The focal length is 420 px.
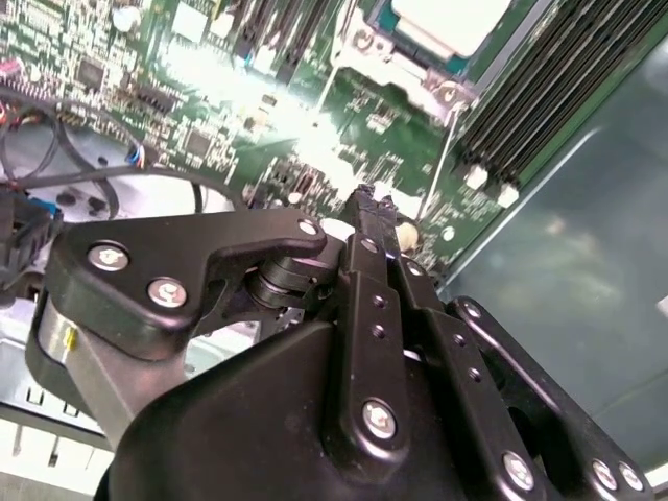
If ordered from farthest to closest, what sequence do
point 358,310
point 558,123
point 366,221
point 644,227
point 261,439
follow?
1. point 558,123
2. point 644,227
3. point 366,221
4. point 358,310
5. point 261,439

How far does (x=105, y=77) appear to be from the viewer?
0.201m

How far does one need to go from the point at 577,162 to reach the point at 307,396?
190 millimetres

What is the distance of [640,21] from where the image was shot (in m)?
0.175

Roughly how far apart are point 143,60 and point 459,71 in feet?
0.485

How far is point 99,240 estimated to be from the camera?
0.073 metres

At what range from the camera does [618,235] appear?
0.181 metres

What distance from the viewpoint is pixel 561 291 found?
0.209 metres

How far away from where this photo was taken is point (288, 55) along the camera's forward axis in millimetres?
178

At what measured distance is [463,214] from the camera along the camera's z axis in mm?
236

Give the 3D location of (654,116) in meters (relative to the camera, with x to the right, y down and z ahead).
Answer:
(0.133, -0.055, 0.169)

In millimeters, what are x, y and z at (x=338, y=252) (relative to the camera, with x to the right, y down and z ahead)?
(2, 1, 123)

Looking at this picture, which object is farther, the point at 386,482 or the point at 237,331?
the point at 237,331

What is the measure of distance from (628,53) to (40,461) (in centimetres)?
65.2

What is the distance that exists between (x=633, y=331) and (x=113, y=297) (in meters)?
0.257

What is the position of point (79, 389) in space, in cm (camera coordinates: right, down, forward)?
(-4.4, 2.5, 7.1)

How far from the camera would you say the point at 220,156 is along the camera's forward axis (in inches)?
8.74

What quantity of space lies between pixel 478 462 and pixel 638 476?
0.044 m

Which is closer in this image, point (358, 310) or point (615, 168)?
point (358, 310)

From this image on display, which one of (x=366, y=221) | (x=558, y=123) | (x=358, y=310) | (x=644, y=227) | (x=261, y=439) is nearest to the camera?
(x=261, y=439)

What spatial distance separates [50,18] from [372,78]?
0.149 m

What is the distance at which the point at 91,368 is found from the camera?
0.067 m

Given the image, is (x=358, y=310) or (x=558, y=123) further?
(x=558, y=123)
